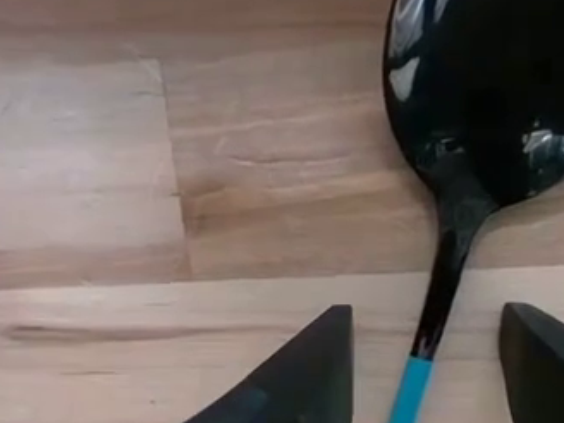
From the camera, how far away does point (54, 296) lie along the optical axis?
3.96 inches

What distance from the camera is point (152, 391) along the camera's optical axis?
0.327ft

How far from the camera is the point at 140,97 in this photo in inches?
3.55

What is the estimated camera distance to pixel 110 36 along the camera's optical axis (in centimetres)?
8.9

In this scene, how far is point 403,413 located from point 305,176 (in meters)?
0.044

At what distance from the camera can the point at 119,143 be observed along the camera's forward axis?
0.303 feet

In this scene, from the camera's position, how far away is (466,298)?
3.43 inches

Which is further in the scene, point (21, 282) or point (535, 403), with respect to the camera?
point (21, 282)

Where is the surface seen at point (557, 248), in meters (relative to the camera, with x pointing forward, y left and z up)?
(0.082, -0.043, -0.006)

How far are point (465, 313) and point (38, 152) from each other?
0.074 metres

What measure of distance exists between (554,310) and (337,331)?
35 mm

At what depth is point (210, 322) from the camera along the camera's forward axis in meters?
0.094

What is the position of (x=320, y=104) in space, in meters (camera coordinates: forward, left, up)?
(0.085, -0.006, 0.016)

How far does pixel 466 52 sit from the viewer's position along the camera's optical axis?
78 mm

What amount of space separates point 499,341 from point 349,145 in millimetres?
43

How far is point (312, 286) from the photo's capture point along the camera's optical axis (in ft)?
0.294

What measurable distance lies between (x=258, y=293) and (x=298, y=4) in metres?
0.045

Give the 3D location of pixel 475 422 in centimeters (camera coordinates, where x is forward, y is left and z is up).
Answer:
(9.1, -3.3, -3.6)

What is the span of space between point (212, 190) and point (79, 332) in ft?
0.117
